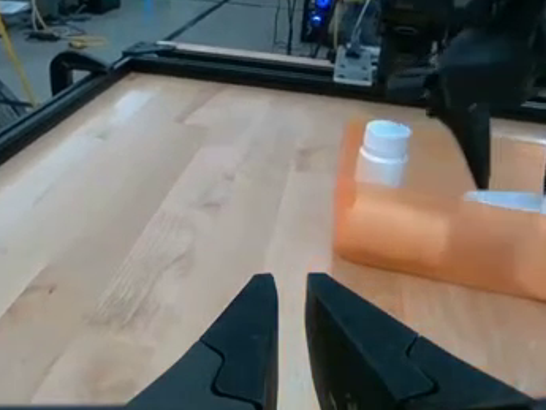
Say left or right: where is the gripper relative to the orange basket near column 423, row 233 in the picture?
left
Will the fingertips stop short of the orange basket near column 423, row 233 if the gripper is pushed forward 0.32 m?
no
